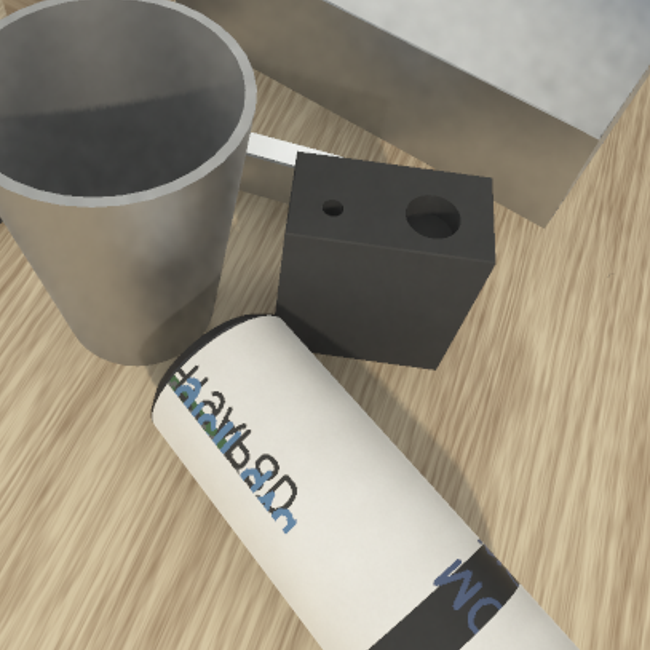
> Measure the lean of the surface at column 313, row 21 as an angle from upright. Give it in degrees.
0
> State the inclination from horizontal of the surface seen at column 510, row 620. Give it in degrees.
22
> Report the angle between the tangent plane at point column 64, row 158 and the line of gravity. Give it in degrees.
7
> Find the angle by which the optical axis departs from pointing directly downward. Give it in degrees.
31
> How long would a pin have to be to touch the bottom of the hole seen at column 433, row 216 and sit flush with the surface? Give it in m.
0.009
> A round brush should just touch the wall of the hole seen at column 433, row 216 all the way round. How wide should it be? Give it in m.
0.017
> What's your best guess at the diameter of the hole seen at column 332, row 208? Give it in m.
0.007
